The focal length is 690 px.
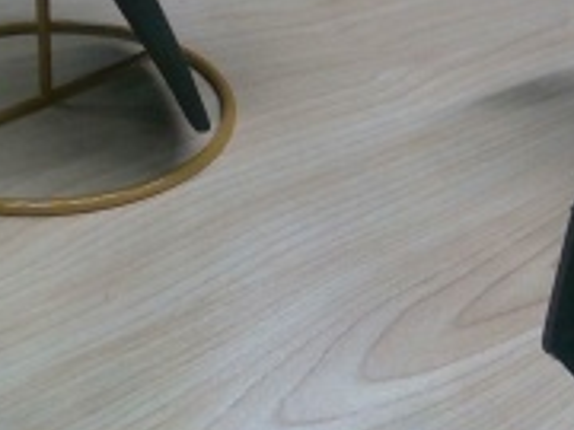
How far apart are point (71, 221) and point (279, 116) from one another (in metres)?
0.112

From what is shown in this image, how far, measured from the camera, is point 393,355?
0.204m

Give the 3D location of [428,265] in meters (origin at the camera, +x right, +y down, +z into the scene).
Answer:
(0.045, 0.017, 0.238)

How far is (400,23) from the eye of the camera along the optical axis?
0.409 meters

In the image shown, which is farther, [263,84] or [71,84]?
[263,84]

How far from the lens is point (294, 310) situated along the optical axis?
0.693ft

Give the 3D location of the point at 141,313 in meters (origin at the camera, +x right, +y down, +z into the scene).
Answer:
(-0.043, 0.029, 0.200)

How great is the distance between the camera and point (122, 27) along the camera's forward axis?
0.349 m

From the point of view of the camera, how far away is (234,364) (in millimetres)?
191

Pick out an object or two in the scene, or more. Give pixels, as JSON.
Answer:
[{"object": "yellow wire stand", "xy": [43, 58]}]

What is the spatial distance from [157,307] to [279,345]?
0.037 meters

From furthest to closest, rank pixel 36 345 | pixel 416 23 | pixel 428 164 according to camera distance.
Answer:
pixel 416 23 → pixel 428 164 → pixel 36 345

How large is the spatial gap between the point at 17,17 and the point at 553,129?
27.2 cm

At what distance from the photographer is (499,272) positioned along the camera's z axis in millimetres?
241

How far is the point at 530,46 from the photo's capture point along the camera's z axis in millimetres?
404

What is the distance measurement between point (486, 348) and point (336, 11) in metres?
0.259

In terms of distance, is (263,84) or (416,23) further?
(416,23)

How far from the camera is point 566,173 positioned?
0.975ft
